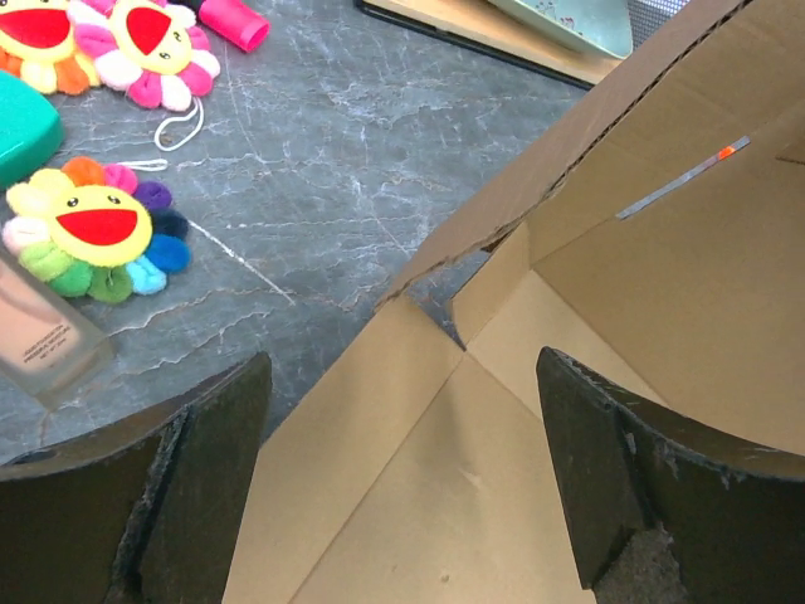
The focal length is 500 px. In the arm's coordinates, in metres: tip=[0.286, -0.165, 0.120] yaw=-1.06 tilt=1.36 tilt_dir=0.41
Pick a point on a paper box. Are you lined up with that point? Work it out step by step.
Paper box: at (404, 490)
Where the gripper would land, going straight down: (309, 432)
Offset right in the image ≈ 0.044 m
Offset up in the image ≈ -0.026 m
Image right, in the arm's axes = (cos(yaw), sin(yaw)) = (cos(-1.06), sin(-1.06)) = (0.489, -0.872)
Image up, in the arm's axes = (-sin(yaw), cos(yaw)) = (0.872, 0.489)
Move = offset right × image right + offset up × image up = 0.044 × (0.489, -0.872) + (-0.026) × (0.872, 0.489) = (-0.001, -0.051) m
Target = tip + move = (0.286, -0.165) + (-0.001, -0.051) = (0.285, -0.216) m
Length of the move = √((-0.001)² + (-0.051)²) = 0.051 m
Lined up (within 0.02 m)? 0.051 ≥ 0.02, so no
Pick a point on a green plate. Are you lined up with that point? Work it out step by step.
Green plate: at (610, 32)
Where the gripper would land, going straight down: (309, 432)
Offset right in the image ≈ 0.232 m
Offset up in the image ≈ 0.371 m
Image right, in the arm's axes = (cos(yaw), sin(yaw)) = (cos(-1.06), sin(-1.06)) = (0.489, -0.872)
Image up, in the arm's axes = (-sin(yaw), cos(yaw)) = (0.872, 0.489)
Move = offset right × image right + offset up × image up = 0.232 × (0.489, -0.872) + 0.371 × (0.872, 0.489) = (0.437, -0.021) m
Target = tip + move = (0.286, -0.165) + (0.437, -0.021) = (0.723, -0.186) m
Length of the move = √(0.437² + (-0.021)²) = 0.438 m
Lined up (within 0.02 m)? 0.438 ≥ 0.02, so no
